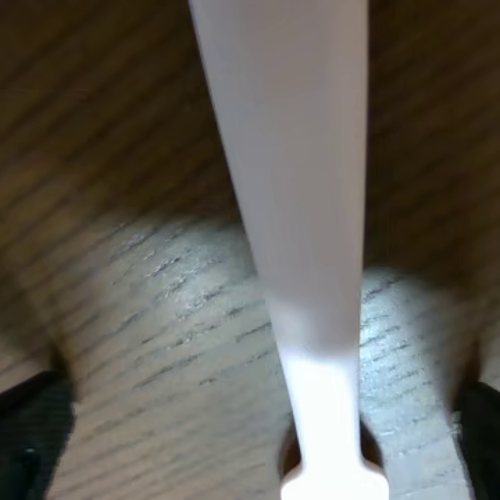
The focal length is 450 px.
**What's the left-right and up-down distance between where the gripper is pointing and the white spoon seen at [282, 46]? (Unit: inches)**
right: 0.1 and up: 2.8

